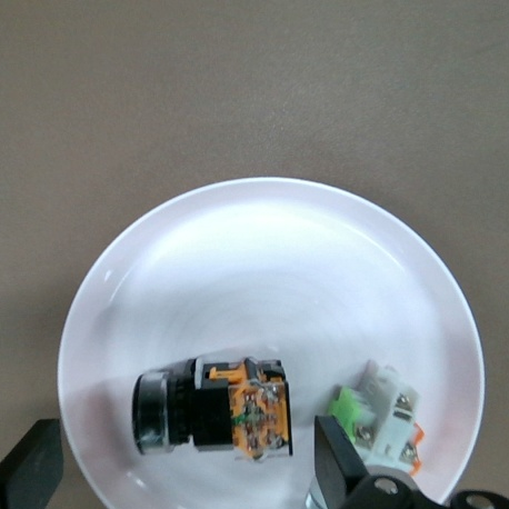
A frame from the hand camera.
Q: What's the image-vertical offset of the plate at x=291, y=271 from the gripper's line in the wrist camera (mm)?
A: up 54
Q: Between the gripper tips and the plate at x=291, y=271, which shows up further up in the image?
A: The plate at x=291, y=271.
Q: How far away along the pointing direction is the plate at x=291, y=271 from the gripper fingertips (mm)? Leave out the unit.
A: 38
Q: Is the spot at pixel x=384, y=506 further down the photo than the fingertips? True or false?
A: True.
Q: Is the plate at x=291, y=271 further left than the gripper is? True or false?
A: False.
